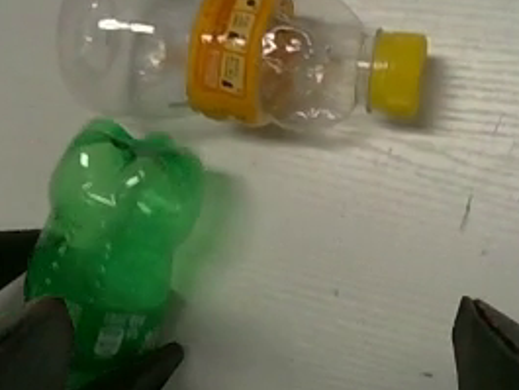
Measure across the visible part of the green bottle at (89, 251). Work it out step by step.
Physical size ≈ 5.6 cm
Edges: (42, 236), (170, 279)
Apparent size = √((170 − 42)² + (279 − 236)²) = 135 px
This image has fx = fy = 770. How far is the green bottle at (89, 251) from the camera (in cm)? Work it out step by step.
Distance from the camera = focal length × physical size ÷ apparent size = 770 × 5.6 ÷ 135 = 31.9 cm
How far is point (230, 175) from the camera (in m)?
0.35
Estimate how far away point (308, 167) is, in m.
0.34
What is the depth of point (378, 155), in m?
0.33
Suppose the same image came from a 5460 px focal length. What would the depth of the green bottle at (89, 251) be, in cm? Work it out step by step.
Distance from the camera = focal length × physical size ÷ apparent size = 5460 × 5.6 ÷ 135 = 226.5 cm
